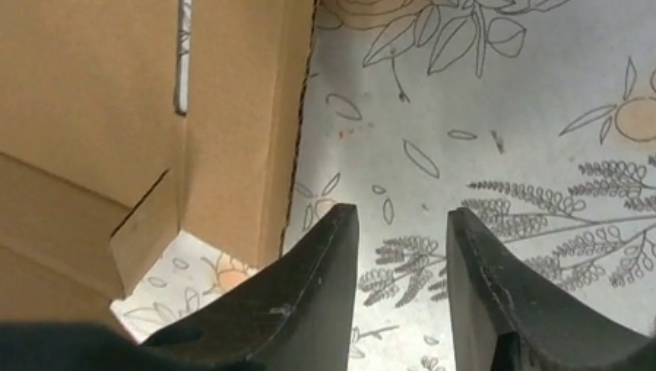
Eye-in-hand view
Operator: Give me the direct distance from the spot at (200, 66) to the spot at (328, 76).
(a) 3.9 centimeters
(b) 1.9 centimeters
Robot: a
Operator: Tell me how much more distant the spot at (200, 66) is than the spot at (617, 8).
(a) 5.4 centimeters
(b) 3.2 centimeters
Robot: a
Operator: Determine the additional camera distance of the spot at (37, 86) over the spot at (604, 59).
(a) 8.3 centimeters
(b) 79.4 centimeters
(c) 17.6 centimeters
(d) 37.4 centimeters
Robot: a
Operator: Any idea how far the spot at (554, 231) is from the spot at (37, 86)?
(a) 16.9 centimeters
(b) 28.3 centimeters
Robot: a
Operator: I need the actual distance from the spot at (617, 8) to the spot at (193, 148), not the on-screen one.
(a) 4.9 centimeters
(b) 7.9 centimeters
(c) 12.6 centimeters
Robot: c
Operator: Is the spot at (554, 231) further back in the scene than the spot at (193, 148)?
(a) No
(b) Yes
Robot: a
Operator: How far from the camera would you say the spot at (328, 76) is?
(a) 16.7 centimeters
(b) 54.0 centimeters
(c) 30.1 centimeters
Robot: a
